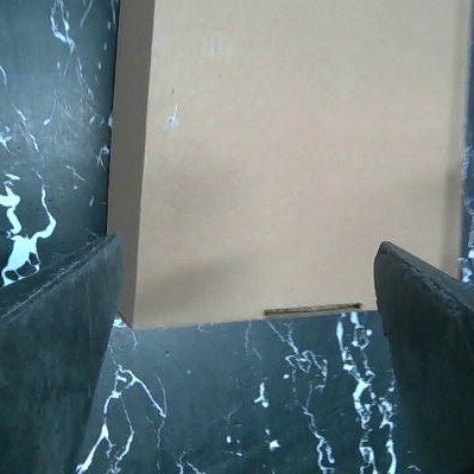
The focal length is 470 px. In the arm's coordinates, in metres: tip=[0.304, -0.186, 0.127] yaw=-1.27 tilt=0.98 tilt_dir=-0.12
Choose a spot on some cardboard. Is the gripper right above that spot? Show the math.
Cardboard: pixel (305, 114)
Going straight down, the gripper lands at: (182, 236)
Offset right in the image ≈ 0.062 m
Offset up in the image ≈ 0.055 m
Image right, in the arm's axes = (cos(yaw), sin(yaw)) = (cos(-1.27), sin(-1.27)) = (0.296, -0.955)
Image up, in the arm's axes = (-sin(yaw), cos(yaw)) = (0.955, 0.296)
Move = offset right × image right + offset up × image up = 0.062 × (0.296, -0.955) + 0.055 × (0.955, 0.296) = (0.071, -0.043) m
Target = tip + move = (0.304, -0.186) + (0.071, -0.043) = (0.375, -0.229) m
Length of the move = √(0.071² + (-0.043)²) = 0.083 m
Lined up (within 0.02 m)? 0.083 ≥ 0.02, so no
